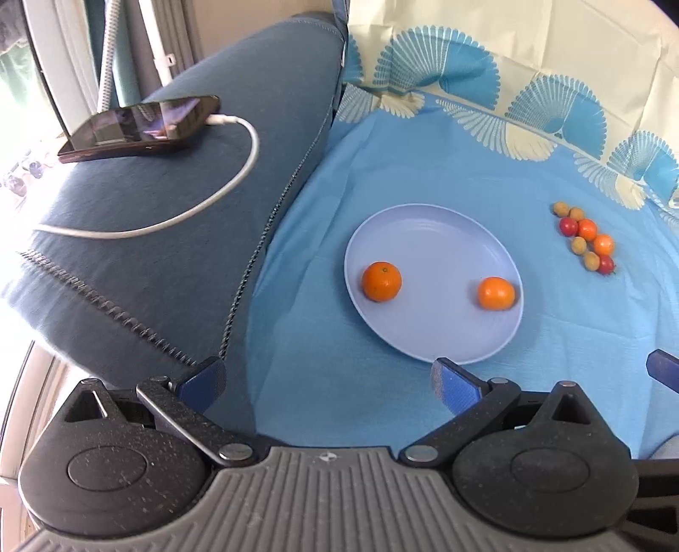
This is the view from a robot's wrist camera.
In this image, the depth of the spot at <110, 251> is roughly 156 millimeters.
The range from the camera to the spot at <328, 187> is 383 millimeters.
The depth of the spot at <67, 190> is 170 millimeters.
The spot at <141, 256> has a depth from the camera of 167 millimeters.
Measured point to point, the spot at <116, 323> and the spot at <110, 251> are 44 millimeters apart.
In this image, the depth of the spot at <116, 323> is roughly 148 millimeters.
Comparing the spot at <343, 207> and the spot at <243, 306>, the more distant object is the spot at <343, 207>.
